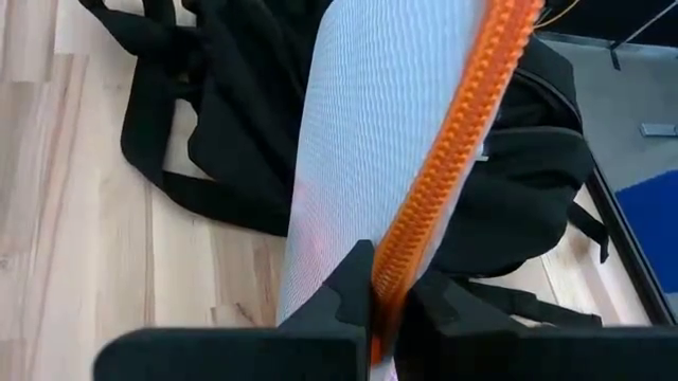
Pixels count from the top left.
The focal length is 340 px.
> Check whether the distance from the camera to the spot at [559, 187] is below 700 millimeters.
Yes
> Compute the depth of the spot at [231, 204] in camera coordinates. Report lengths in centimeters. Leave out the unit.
33.7
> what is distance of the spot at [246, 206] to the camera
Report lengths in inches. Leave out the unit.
13.3
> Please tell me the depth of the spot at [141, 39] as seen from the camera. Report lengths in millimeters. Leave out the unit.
354
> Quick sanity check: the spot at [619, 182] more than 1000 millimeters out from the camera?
Yes
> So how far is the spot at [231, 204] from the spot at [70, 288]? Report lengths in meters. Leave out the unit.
0.147
